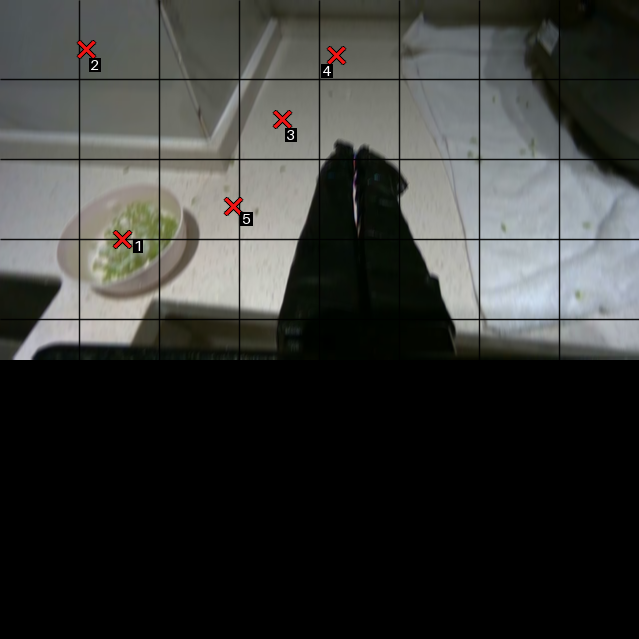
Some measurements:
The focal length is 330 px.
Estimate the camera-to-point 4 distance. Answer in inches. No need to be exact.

26 inches.

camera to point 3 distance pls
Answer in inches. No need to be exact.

About 20 inches.

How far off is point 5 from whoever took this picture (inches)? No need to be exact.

16 inches, roughly.

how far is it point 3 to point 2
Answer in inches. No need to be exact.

I'd say 10 inches.

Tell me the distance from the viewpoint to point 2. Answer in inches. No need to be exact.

It's roughly 13 inches from the lens.

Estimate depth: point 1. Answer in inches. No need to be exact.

I'd estimate 13 inches.

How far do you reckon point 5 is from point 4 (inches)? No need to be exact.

roughly 16 inches

